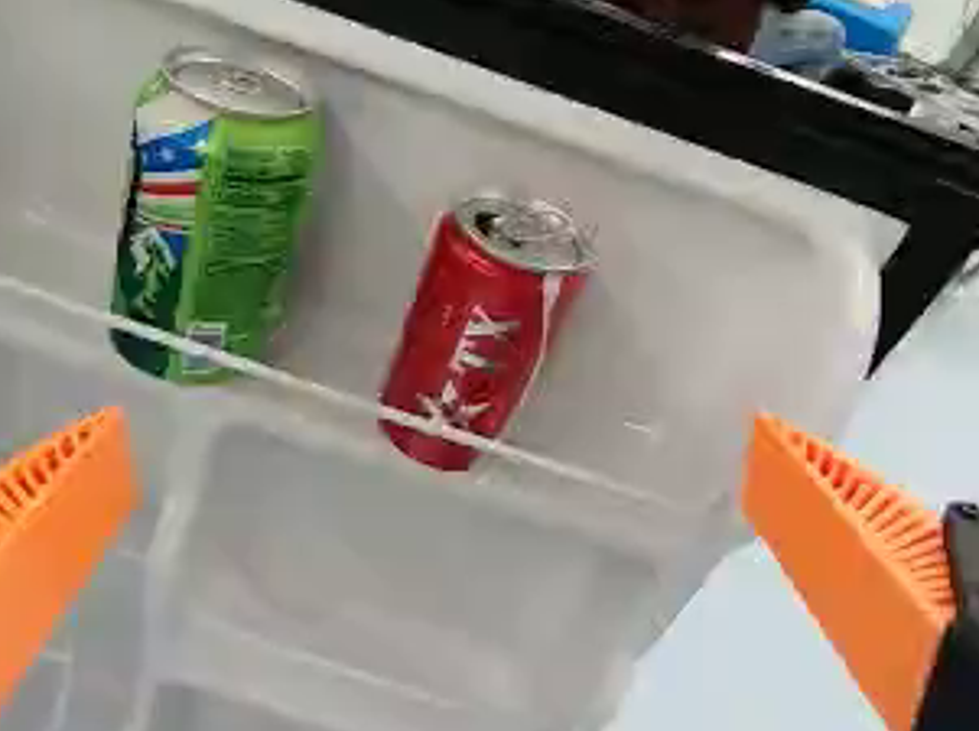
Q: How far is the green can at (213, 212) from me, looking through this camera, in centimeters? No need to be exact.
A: Looks like 25 cm.
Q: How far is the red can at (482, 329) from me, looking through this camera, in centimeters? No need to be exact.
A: Looks like 27 cm.
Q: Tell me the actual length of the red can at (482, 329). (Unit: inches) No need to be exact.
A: Around 4 in, longest side.
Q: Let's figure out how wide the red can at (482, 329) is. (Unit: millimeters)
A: About 49 mm across.
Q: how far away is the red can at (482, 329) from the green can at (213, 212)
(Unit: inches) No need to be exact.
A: It's about 4 in.
